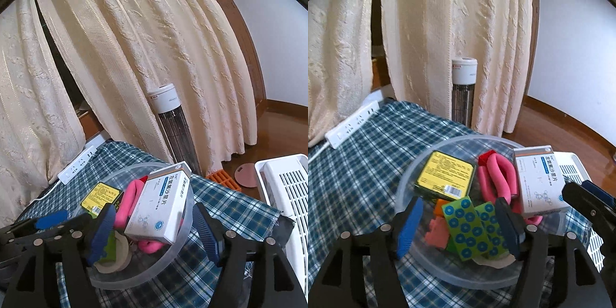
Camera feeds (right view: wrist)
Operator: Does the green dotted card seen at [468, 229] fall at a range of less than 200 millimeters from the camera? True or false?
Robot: true
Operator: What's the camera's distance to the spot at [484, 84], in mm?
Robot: 729 millimeters
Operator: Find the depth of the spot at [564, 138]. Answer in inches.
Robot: 64.0 inches
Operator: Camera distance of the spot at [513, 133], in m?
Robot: 1.592 meters
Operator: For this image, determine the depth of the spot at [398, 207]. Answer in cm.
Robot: 15.3 centimeters
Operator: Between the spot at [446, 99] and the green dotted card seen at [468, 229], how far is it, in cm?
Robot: 46.0 centimeters
